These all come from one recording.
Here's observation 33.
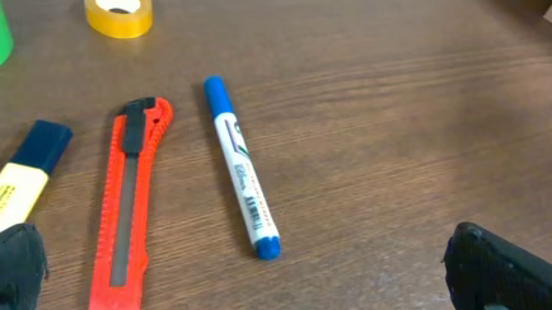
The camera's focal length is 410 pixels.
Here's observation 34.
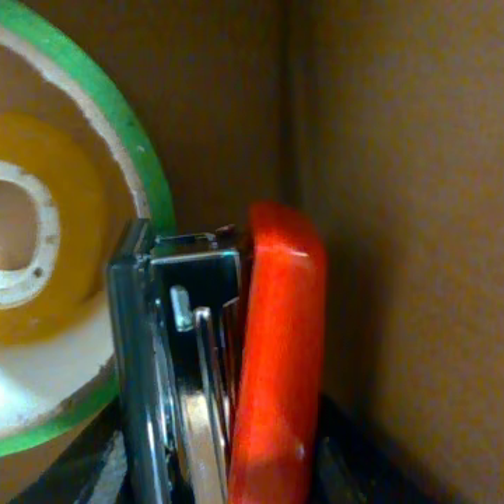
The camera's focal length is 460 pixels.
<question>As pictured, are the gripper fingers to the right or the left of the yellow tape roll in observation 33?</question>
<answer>right</answer>
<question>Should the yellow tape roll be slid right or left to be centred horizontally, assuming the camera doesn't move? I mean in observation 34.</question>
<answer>right</answer>
